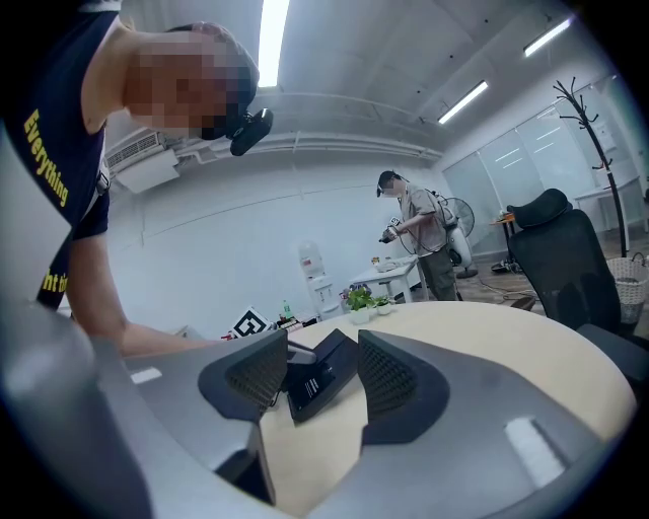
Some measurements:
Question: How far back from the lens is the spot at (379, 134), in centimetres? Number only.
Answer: 273.2

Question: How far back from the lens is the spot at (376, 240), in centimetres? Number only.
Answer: 252.9

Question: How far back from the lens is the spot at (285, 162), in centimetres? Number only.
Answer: 227.2

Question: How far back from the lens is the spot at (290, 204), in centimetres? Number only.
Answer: 219.8

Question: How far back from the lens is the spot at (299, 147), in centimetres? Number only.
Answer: 194.7

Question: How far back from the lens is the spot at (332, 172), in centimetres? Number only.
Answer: 249.1

